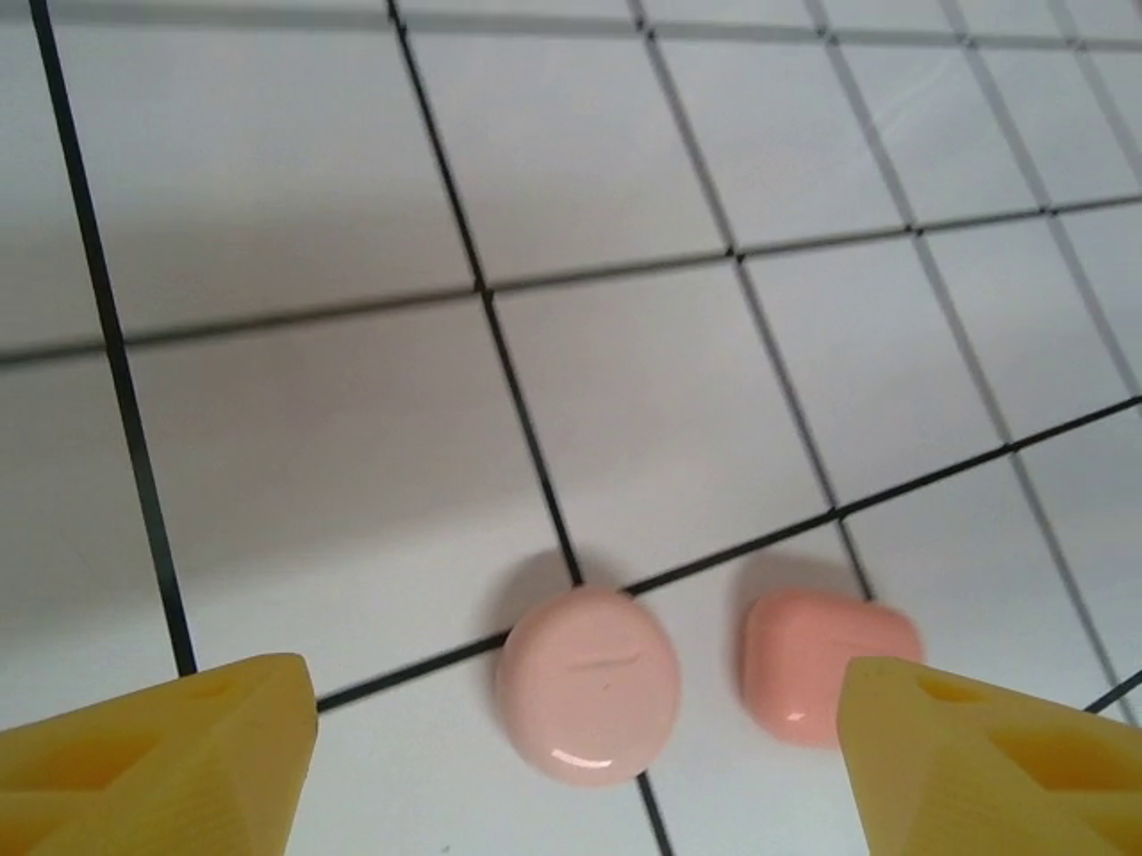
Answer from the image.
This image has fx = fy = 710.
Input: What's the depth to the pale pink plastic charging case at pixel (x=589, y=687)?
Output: approx. 17.5 centimeters
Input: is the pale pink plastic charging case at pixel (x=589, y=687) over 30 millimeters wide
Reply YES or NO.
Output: YES
